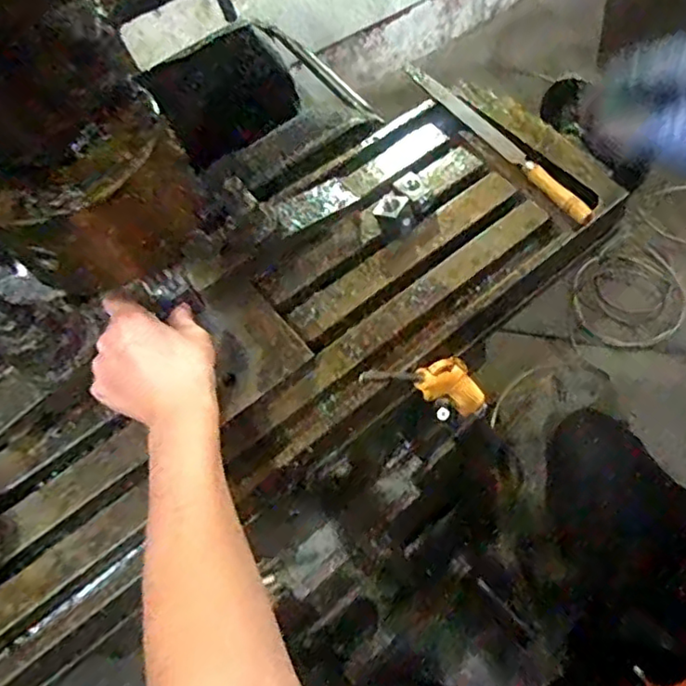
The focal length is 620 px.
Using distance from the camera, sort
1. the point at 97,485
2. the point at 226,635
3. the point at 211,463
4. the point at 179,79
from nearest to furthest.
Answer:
1. the point at 226,635
2. the point at 211,463
3. the point at 97,485
4. the point at 179,79

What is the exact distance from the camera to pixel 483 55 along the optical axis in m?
2.066

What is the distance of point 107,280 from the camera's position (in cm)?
50.8

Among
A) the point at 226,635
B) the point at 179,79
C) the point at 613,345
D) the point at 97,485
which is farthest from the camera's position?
the point at 613,345

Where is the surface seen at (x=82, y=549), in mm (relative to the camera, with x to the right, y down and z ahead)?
(-183, 147, 496)

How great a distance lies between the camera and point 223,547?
36.4 centimetres

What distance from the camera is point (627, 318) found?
1429 mm

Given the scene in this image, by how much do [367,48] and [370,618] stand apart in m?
1.749

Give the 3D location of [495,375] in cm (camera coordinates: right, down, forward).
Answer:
(35.4, 7.3, 139.4)

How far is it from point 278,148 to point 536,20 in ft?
6.277

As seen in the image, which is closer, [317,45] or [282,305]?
[282,305]

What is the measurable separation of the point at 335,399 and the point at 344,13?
1.626 m

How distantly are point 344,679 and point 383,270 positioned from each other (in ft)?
1.227

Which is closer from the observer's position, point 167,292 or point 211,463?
point 211,463

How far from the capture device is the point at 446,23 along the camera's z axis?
1.972 meters

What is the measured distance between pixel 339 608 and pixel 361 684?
6.8 cm

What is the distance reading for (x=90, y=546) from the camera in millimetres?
494

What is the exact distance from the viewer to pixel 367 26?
1864mm

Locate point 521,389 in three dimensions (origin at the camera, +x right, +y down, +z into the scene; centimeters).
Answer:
(41.2, 10.5, 138.3)

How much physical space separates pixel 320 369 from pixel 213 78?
1.349ft

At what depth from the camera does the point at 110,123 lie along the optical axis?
39.7 centimetres

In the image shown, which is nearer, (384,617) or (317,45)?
(384,617)

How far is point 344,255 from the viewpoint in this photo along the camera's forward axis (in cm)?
58.2
